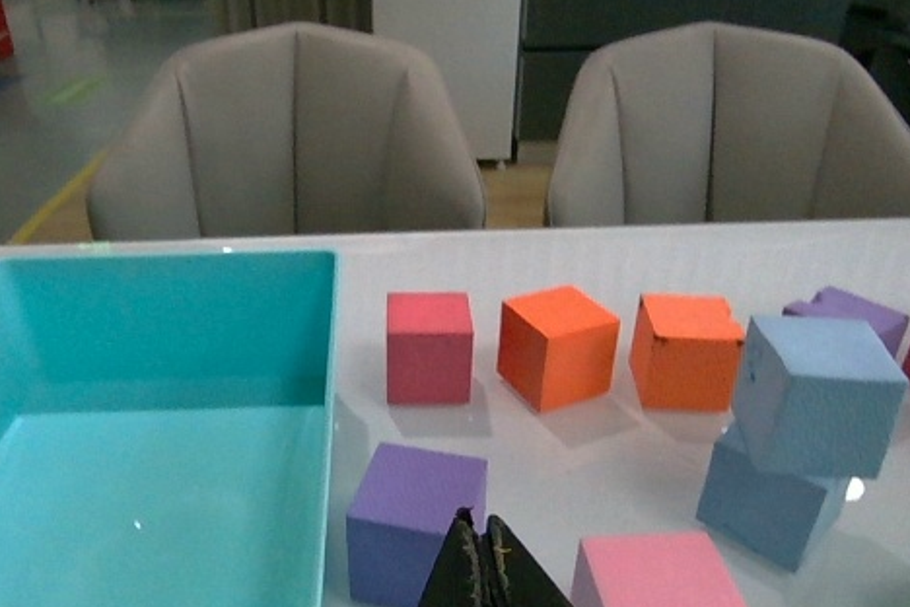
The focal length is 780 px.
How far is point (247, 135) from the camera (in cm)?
100.1
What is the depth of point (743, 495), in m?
0.411
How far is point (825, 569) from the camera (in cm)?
41.0
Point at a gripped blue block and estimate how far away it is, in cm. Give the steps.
Location: (821, 388)
Opposite edges: (736, 391), (901, 401)
Size in the image = √((901 - 736)² + (401 - 391)²) = 165 px
Real size ≈ 7.8 cm
Depth = focal length · real size / size in the image = 780 · 7.8 / 165 = 36.9 cm
